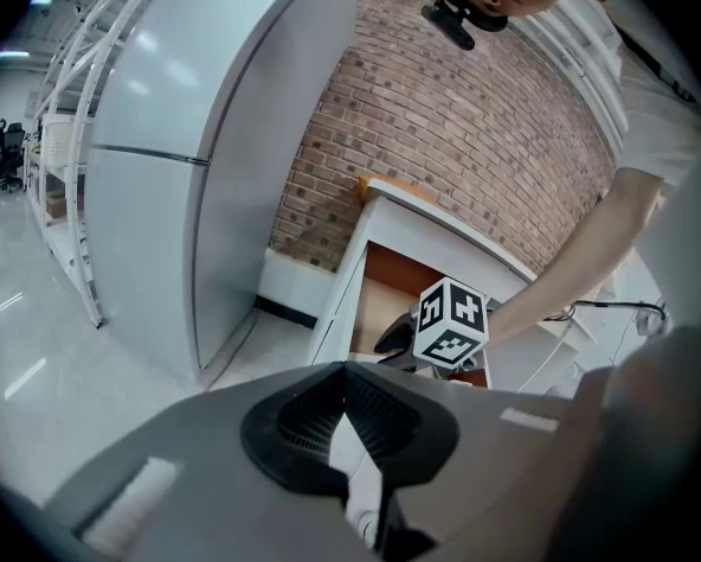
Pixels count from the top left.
Tell me whether the tall grey cabinet seen at <205, 177> is closer to the camera than the brick wall seen at <443, 129>.
Yes.
Quick one: depth of the spot at <245, 152> in inches? No need to be exact. Spell it out.
Thirteen inches.
Please compare the spot at <269, 116> and the spot at <489, 210> and say which is nearer to the camera.
The spot at <269, 116>.
closer one? the spot at <417, 267> / the spot at <477, 278>
The spot at <477, 278>.
What is the depth value of the spot at <214, 358> in inches? No need to be exact. Spell it out.
Twenty-four inches.
If you stretched a string from the spot at <214, 358> straight to the tall grey cabinet seen at <205, 177>, how long would it be in inches? No need to be exact. Spell it out.
Twenty-seven inches.
distance camera the spot at <391, 163>
(Unit: inches) No need to be exact. Spell it out.
Twenty-eight inches.
